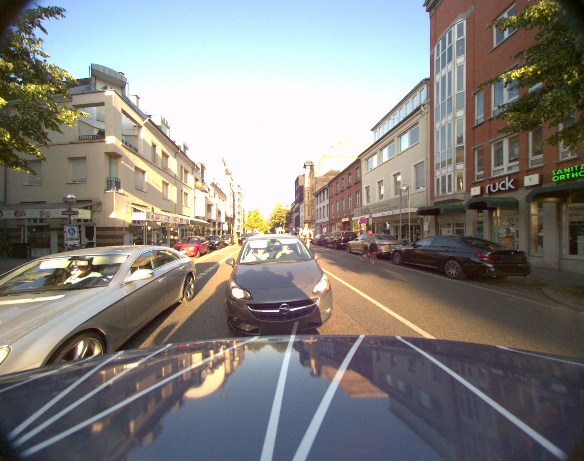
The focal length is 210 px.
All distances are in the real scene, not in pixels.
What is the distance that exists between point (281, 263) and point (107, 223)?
46.4 feet

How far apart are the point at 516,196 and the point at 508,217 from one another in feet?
9.46

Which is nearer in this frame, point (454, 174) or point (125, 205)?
point (454, 174)

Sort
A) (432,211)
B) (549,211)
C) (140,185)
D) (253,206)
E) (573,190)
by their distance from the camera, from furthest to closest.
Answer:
(253,206) > (140,185) > (432,211) > (549,211) > (573,190)

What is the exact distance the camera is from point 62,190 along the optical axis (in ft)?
43.1

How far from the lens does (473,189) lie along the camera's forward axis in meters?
10.5

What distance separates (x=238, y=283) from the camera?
10.2ft

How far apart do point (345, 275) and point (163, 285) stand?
5773mm

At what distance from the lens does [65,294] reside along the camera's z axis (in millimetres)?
3256

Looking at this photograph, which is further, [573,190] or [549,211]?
[549,211]

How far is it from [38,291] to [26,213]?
14705 mm

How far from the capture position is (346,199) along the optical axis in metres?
27.3

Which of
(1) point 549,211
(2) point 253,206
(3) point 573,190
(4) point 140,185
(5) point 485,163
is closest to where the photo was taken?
(3) point 573,190

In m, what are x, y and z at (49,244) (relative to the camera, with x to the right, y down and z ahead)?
(-16.68, 0.81, 14.02)

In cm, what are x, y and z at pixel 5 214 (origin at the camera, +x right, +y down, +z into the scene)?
(-1699, -106, 1213)

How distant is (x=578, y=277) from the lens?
700 centimetres

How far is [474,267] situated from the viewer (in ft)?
19.6

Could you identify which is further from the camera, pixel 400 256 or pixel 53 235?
pixel 53 235

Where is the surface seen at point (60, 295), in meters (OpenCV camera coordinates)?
(-3.68, 1.00, 3.24)

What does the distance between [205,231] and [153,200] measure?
15.5 metres

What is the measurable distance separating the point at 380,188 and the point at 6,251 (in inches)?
1127

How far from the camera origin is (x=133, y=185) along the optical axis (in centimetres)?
1478

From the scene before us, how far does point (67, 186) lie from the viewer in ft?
42.9
